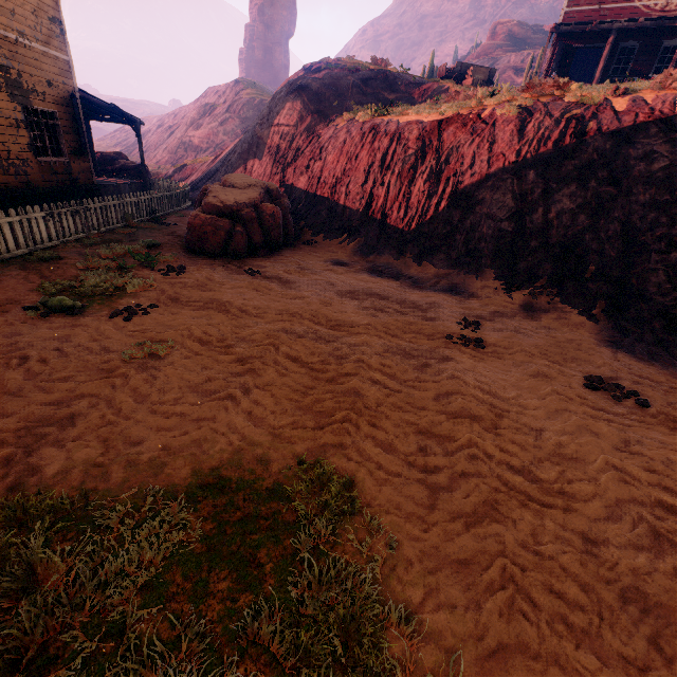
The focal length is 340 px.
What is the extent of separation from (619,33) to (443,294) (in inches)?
938

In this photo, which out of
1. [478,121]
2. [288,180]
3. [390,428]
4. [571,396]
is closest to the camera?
[390,428]

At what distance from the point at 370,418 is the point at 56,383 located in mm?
3650

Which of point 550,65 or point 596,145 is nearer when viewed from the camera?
point 596,145

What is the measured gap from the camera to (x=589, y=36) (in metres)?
20.0

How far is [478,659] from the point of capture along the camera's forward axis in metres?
2.05

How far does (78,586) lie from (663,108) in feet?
47.7

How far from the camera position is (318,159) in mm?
15070

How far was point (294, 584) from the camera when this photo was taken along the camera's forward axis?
2.29m

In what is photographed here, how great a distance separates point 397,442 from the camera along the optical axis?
3600 millimetres

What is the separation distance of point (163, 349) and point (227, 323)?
1.25 metres

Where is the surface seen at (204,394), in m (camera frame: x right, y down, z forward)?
(-1.60, 0.66, 4.04)

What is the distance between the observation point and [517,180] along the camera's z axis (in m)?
9.81

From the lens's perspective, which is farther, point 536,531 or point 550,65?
point 550,65

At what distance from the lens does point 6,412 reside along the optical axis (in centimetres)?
345

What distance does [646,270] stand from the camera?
25.6 ft

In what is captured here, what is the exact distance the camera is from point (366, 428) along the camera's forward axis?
3.72 metres

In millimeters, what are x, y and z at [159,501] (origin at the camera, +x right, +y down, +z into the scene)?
(-1446, 1318, 2730)

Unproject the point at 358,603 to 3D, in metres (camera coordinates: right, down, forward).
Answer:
(0.12, 1.68, 2.15)

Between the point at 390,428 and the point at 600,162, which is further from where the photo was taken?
the point at 600,162

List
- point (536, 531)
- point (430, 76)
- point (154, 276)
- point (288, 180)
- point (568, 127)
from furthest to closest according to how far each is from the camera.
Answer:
point (430, 76) > point (288, 180) > point (568, 127) > point (154, 276) > point (536, 531)

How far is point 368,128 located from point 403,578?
14997mm

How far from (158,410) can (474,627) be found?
3.38 m
